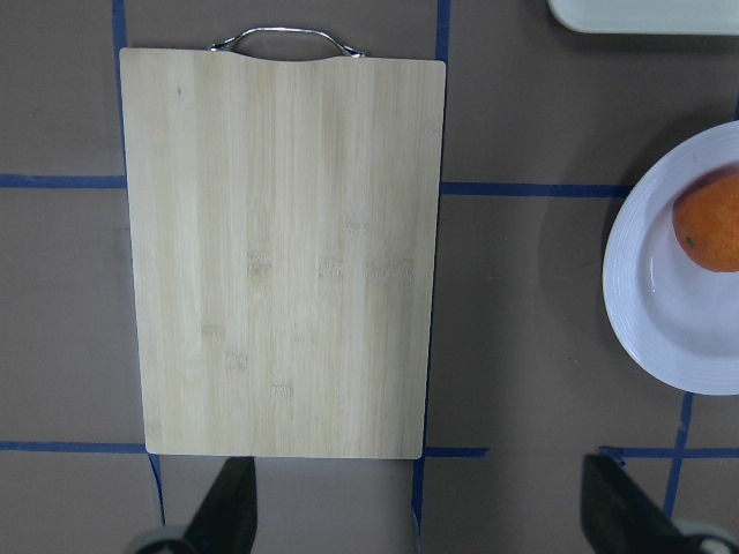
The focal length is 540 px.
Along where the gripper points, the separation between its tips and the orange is 24 centimeters.
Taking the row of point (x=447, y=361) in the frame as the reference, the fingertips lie below it.
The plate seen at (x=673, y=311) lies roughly 37 centimeters from the fingertips.
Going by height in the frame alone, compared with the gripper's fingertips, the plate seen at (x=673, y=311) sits higher.
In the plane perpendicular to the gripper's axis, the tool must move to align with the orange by 23 centimeters to the right and 8 centimeters up.
